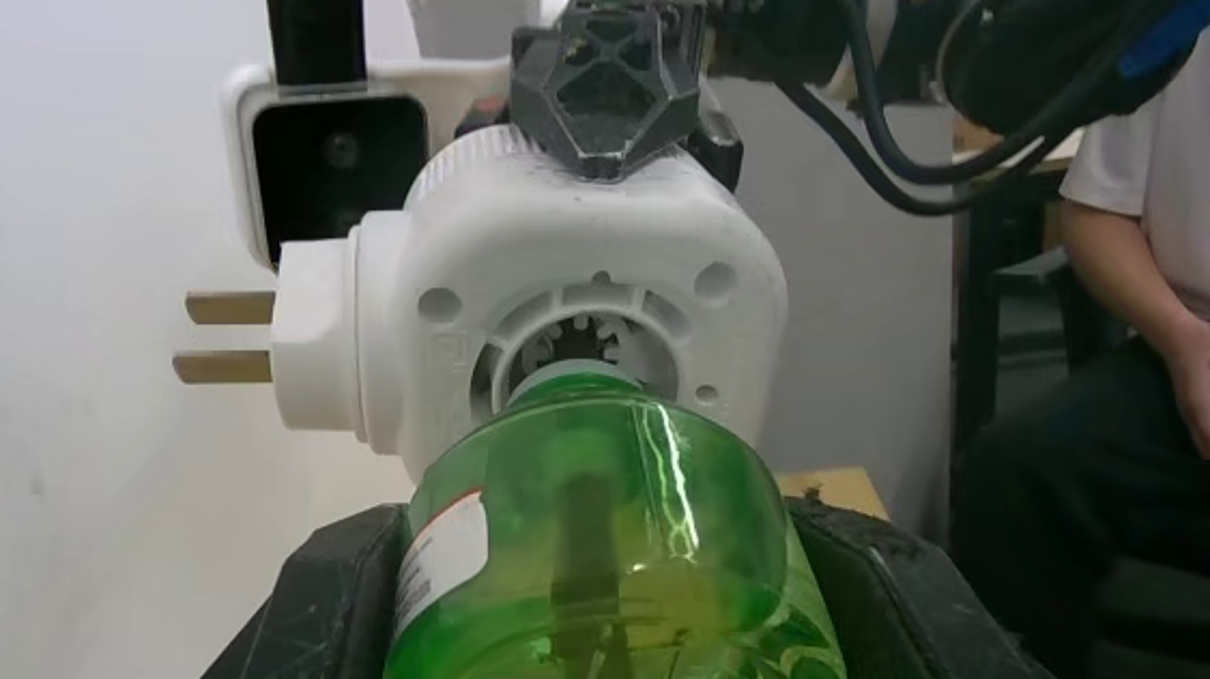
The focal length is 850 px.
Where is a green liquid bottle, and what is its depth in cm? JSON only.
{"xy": [615, 673], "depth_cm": 7.2}
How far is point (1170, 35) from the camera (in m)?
0.217
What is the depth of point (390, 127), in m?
0.187
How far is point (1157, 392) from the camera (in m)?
0.879
